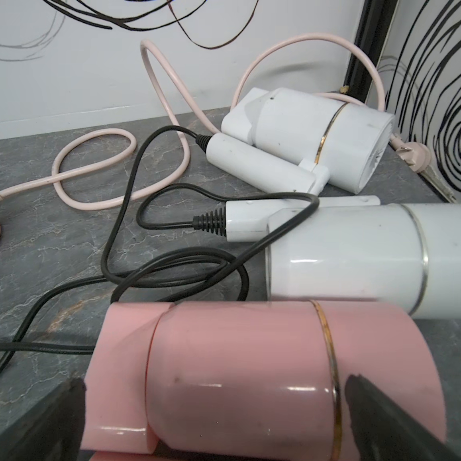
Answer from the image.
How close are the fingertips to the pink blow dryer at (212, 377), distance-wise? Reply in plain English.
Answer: The distance from the fingertips to the pink blow dryer at (212, 377) is 0.020 m.
